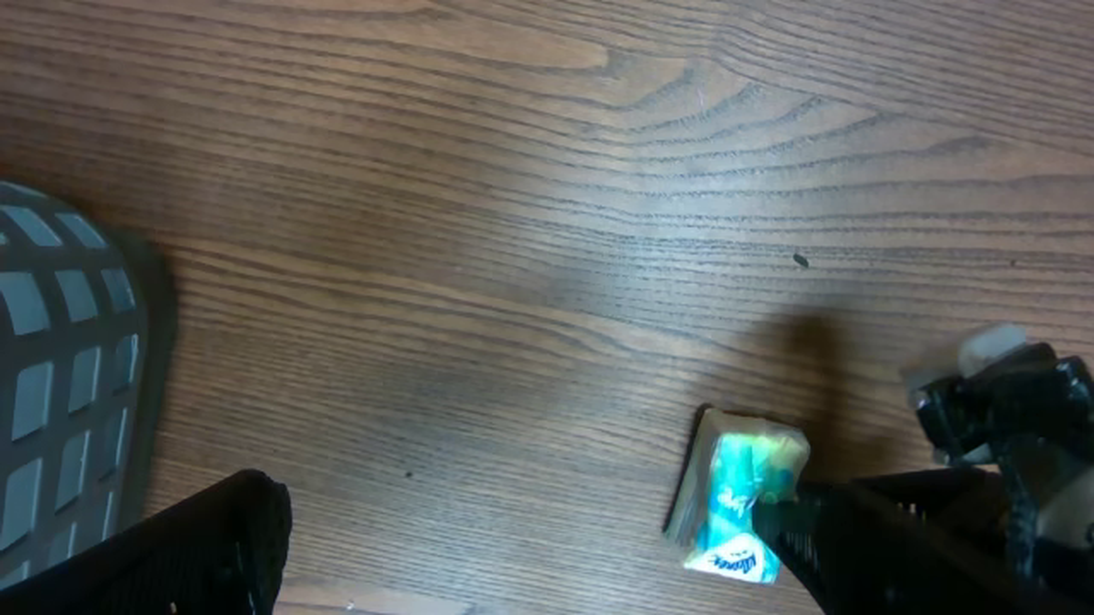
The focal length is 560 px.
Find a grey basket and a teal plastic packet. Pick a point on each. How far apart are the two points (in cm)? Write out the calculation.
Grey basket: pixel (77, 415), depth ≈ 19.0 cm
Teal plastic packet: pixel (749, 451), depth ≈ 25.9 cm
Difference in the image plane ≈ 25.8 cm
Depth difference = 25.9 − 19.0 = 6.9 cm
Distance = √(difference in the image plane² + depth difference²) = √(25.8² + 6.9²) = 26.7 cm
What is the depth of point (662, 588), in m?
0.291
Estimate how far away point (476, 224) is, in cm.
26.0
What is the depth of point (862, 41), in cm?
25.3
